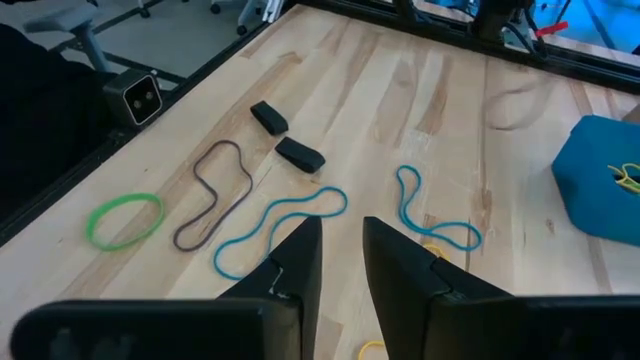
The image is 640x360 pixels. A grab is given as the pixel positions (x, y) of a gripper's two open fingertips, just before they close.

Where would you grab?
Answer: [[281, 172], [316, 147]]

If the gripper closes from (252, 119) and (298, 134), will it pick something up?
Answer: No

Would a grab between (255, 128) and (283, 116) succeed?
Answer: Yes

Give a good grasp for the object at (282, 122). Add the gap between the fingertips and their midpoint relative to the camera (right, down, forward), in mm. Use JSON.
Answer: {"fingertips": [[246, 130], [291, 113]], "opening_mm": 63, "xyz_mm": [-58, -67, 390]}

